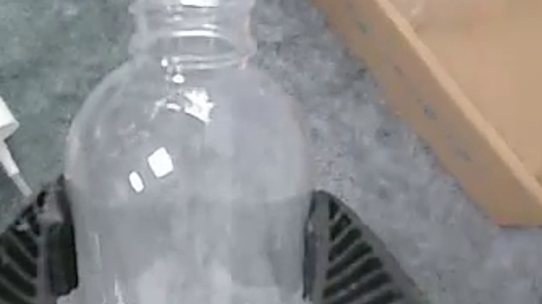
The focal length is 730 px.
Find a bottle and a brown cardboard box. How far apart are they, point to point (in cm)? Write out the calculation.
Bottle: at (185, 147), depth ≈ 12.3 cm
Brown cardboard box: at (537, 96), depth ≈ 34.6 cm
Difference in the image plane ≈ 16.2 cm
Depth difference = 34.6 − 12.3 = 22.3 cm
Straight-line distance = √(difference in the image plane² + depth difference²) = √(16.2² + 22.3²) = 27.6 cm
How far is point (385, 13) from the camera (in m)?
0.29
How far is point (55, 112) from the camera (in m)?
0.32
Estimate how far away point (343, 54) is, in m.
0.34
